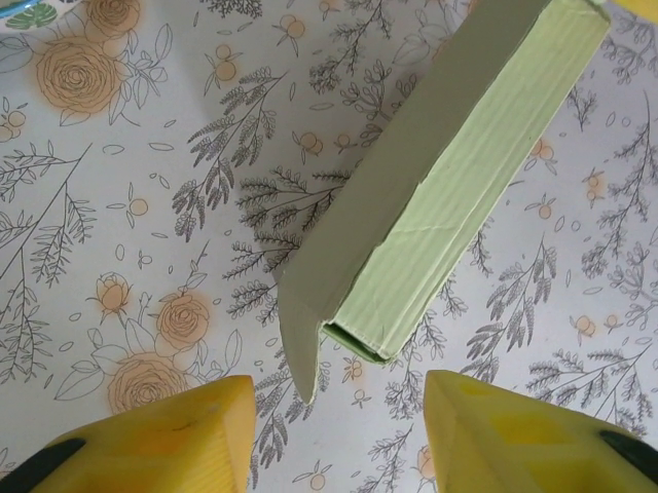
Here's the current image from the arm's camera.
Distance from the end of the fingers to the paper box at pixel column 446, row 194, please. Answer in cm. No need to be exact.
Approximately 7 cm.
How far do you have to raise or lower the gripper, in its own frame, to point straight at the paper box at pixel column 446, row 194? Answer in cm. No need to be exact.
Shift 3 cm up.
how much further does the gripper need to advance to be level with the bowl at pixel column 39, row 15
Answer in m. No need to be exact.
0.13 m or so.
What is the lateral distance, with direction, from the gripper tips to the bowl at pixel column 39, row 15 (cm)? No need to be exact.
My estimate is 13 cm left.
